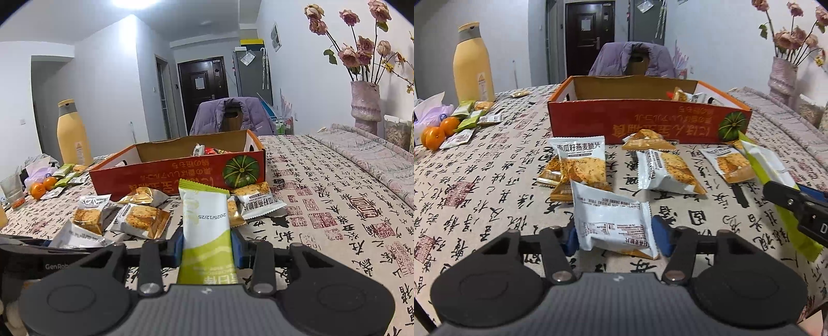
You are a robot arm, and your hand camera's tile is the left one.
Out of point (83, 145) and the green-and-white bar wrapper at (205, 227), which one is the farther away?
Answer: point (83, 145)
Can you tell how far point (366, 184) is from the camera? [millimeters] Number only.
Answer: 272
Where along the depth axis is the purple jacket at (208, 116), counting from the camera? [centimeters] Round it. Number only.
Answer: 128
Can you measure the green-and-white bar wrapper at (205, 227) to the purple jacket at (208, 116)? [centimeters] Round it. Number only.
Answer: 125
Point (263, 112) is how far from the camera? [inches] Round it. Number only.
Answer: 48
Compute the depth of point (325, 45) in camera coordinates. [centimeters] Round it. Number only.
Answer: 78
